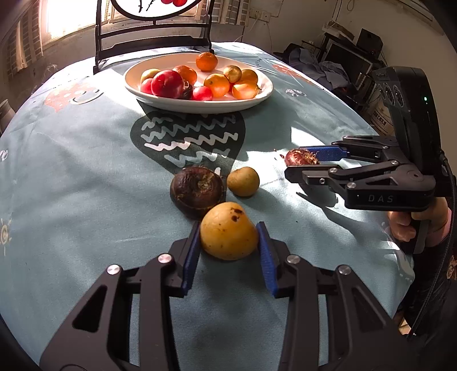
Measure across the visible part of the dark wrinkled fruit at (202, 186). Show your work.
Real size ≈ 4.0 cm
Edges: (175, 206), (217, 175)
Size in pixels = sqrt((217 - 175)^2 + (206 - 175)^2) = 52 px
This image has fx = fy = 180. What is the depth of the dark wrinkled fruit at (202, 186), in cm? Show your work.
Depth = focal length * real size / size in pixels = 180 * 4.0 / 52 = 13.8 cm
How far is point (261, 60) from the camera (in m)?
0.463
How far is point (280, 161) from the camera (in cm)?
19.4
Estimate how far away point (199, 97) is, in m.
0.208
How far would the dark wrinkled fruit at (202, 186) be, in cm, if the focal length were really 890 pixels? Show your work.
Depth = focal length * real size / size in pixels = 890 * 4.0 / 52 = 68.5 cm
